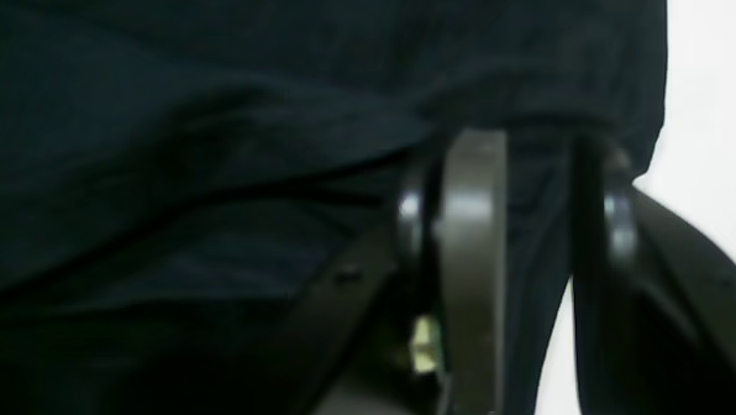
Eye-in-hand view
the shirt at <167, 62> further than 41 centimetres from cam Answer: No.
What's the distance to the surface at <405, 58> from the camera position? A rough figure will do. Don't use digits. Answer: Twenty-four centimetres.
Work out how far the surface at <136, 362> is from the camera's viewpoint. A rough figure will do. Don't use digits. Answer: Twenty centimetres.
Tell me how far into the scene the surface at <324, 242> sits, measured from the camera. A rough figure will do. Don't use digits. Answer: Twenty-two centimetres.
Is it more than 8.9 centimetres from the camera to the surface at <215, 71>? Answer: Yes.
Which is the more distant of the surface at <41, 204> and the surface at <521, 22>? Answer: The surface at <521, 22>.
